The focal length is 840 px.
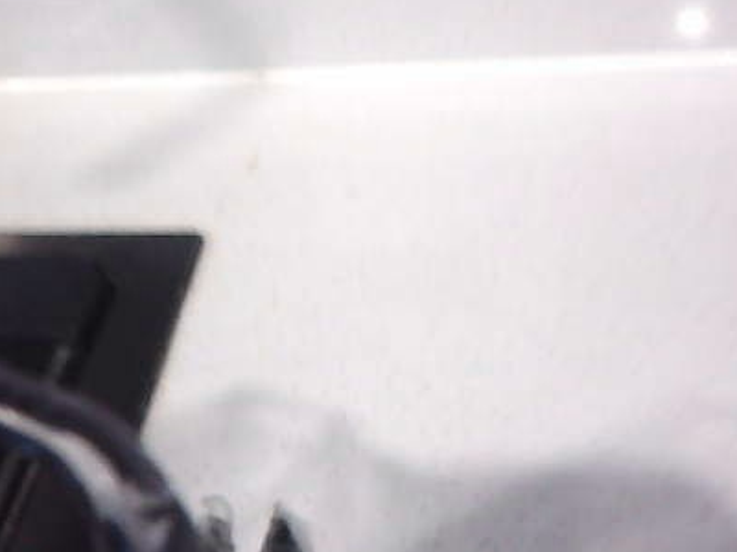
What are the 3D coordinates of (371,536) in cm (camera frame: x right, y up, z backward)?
(0.1, -6.8, -22.8)

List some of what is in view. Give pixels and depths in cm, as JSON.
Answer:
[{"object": "white bench", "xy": [557, 326], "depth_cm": 27.1}, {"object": "black sink", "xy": [124, 258], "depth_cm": 30.6}]

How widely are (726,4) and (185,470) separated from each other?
277 millimetres

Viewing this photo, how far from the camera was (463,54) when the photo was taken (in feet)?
1.21

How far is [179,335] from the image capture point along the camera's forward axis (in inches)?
11.15

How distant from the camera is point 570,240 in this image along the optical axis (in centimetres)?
29.8

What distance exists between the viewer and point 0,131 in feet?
1.24

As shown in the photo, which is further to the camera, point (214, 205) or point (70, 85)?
point (70, 85)

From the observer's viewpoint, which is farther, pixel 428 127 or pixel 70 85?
pixel 70 85

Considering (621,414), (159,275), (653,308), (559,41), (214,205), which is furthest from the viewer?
(559,41)

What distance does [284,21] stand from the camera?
1.194 feet

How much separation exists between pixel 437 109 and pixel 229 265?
11.9cm

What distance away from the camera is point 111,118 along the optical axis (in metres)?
0.38

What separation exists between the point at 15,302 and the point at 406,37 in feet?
0.65

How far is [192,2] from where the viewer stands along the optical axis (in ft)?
1.19

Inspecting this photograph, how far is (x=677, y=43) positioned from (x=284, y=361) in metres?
0.22

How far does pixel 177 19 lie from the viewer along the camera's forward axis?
36.8 cm

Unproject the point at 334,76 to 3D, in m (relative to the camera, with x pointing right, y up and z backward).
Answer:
(-0.016, 0.092, -0.381)
